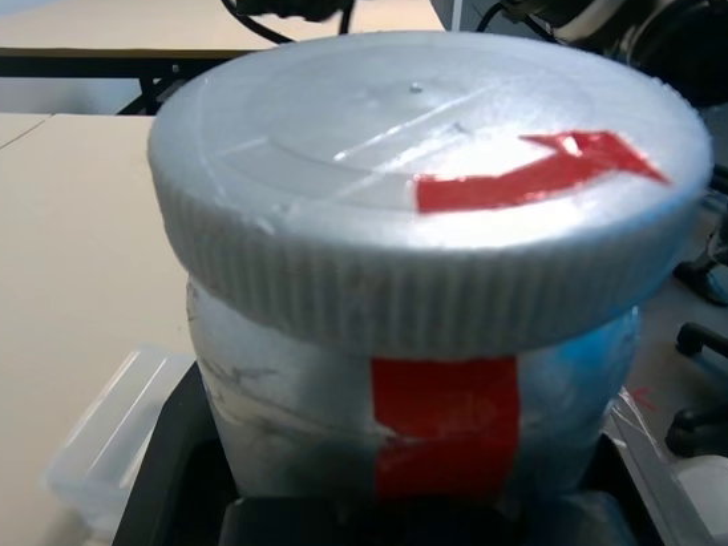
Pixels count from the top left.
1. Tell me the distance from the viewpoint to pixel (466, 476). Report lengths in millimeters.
Approximately 65 millimetres.
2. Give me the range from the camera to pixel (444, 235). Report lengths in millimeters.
Pixel (444, 235) sits about 49 millimetres away.
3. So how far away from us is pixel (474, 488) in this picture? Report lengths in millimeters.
I'd estimate 67 millimetres.
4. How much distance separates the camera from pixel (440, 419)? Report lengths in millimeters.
Its depth is about 61 millimetres.
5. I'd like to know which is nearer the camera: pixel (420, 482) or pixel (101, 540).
Pretty sure it's pixel (420, 482).
